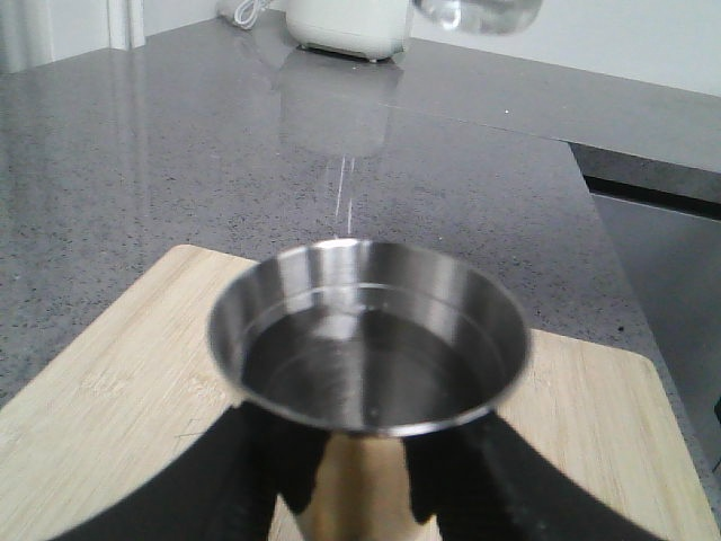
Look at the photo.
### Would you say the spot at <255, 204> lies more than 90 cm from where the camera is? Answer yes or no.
No

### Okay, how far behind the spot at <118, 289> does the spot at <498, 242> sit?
12.6 cm

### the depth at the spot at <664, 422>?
26.5 cm

